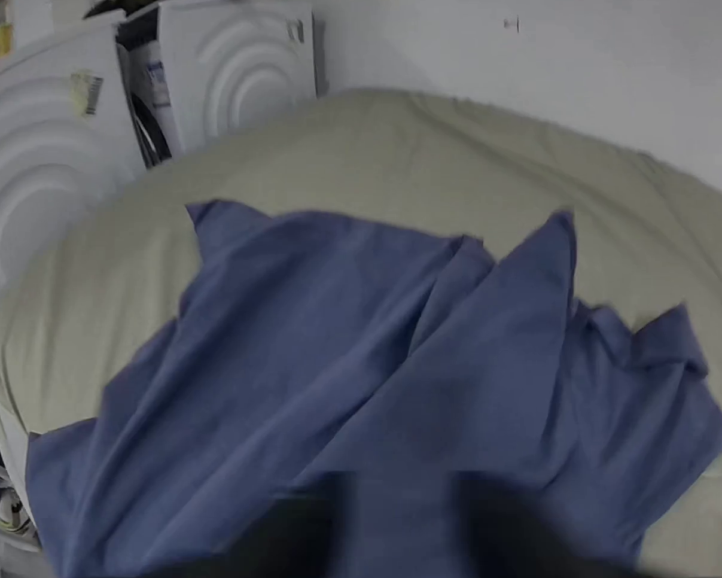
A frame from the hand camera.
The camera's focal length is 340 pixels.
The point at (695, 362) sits 15.9 cm from the camera.
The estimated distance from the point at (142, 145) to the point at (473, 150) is 66.8 cm.
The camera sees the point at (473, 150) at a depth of 47.7 cm.
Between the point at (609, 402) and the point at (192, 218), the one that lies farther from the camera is the point at (192, 218).
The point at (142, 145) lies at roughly 61.5 cm from the camera.
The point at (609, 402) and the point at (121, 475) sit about 29.2 cm from each other.
